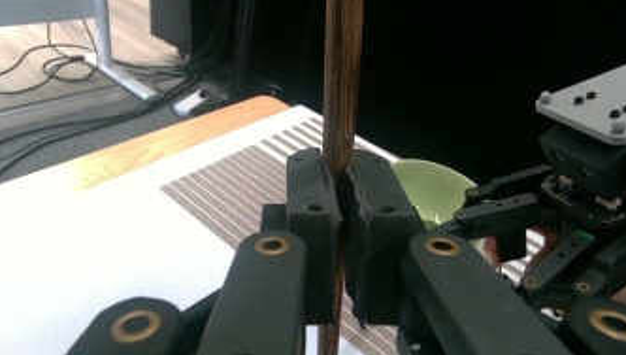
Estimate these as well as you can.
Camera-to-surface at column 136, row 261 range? It's 14.2 inches away.
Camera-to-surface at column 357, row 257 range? It's 3.5 inches away.
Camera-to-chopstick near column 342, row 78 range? It's 3.7 inches away.
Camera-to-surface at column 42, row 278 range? It's 13.0 inches away.
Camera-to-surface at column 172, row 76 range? It's 81.7 inches away.
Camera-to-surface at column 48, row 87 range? It's 69.4 inches away.
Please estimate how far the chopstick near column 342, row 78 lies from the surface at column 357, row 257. About 1.6 inches, straight-line.
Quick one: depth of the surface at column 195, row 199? Around 17.4 inches.
